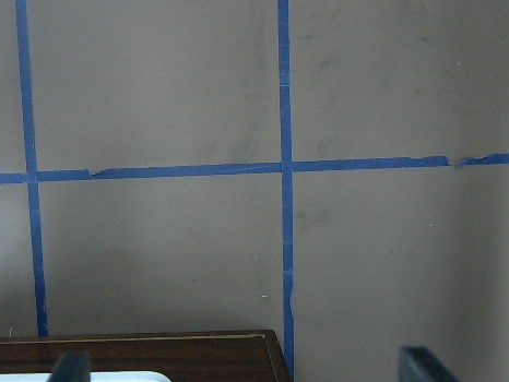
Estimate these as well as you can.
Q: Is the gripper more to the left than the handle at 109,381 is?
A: no
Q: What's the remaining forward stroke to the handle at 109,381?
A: 17 cm
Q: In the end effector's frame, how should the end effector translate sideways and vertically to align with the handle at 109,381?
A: left by 7 cm / down by 9 cm
